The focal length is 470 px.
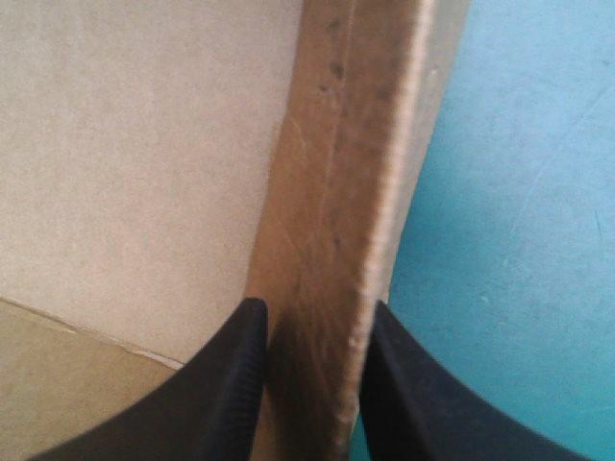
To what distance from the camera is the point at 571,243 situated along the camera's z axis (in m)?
0.176

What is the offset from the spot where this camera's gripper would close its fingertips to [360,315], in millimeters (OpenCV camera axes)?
(11, -7, -10)

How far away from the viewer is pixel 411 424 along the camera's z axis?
0.069 meters

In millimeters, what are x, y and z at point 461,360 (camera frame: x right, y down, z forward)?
(62, 61, 192)

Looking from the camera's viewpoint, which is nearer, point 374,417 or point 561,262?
point 374,417

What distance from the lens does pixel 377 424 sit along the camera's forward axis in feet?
0.314

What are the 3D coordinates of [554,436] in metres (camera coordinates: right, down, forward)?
(0.098, 0.090, 0.189)

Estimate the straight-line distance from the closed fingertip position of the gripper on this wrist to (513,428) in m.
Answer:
0.061

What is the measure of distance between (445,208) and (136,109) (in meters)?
0.130

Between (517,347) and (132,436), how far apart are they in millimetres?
164

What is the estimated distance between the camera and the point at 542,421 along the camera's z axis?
0.618 ft

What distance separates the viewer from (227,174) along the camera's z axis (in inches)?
7.78

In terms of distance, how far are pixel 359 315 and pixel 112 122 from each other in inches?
5.47

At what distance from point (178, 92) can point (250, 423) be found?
13.6 centimetres

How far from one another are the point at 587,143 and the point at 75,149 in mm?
200

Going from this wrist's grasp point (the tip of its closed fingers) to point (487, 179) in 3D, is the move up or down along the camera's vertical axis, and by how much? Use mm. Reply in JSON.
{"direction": "up", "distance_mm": 43}

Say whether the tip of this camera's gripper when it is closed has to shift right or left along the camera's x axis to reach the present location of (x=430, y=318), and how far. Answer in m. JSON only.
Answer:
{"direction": "right", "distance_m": 0.049}

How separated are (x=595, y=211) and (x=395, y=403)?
5.22 inches

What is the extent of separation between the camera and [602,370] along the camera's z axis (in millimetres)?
181

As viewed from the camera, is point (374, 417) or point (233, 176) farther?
point (233, 176)

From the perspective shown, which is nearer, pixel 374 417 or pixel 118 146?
pixel 374 417

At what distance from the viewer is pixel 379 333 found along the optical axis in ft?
0.324

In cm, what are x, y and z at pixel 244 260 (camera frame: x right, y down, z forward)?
(-2.7, 2.3, 20.4)

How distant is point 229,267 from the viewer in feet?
0.676

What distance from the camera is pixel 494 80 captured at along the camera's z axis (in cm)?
17.2
